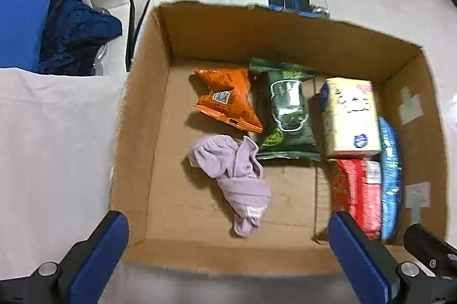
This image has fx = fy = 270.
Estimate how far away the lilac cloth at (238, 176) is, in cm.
28.7
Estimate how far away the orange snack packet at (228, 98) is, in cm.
31.0
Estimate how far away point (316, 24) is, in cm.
26.8
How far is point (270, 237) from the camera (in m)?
0.297
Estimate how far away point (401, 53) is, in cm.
28.4
